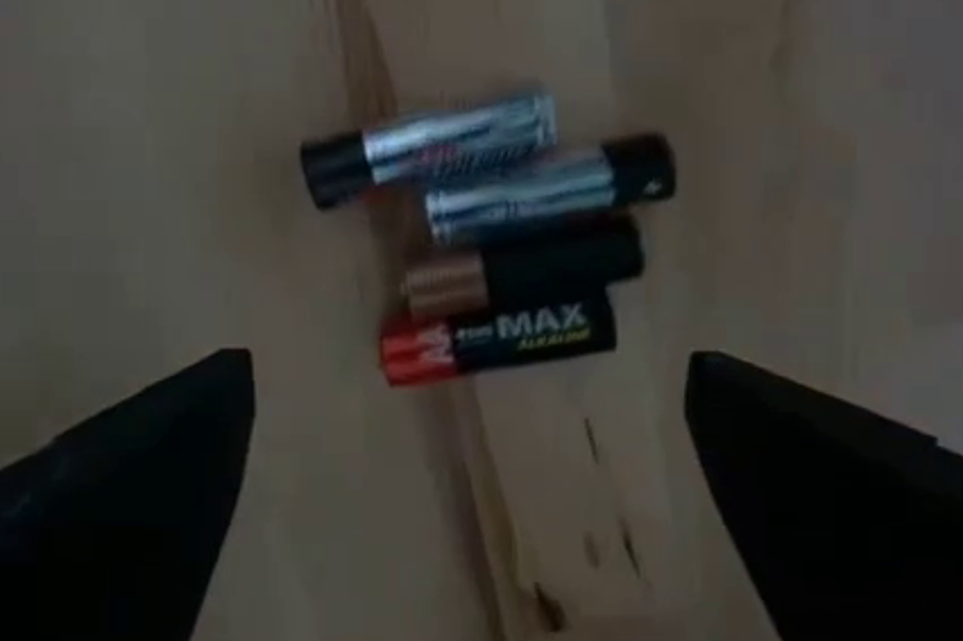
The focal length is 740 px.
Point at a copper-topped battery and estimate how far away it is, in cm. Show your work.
Location: (583, 257)
Edge pixels: (409, 296), (639, 243)
Size in the image = sqrt((639 - 409)^2 + (296 - 243)^2) = 236 px
Physical size ≈ 4.7 cm
Depth = focal length * physical size / size in the image = 740 * 4.7 / 236 = 14.7 cm
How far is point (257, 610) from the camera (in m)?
0.183
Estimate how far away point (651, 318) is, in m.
0.163
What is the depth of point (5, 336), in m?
0.164
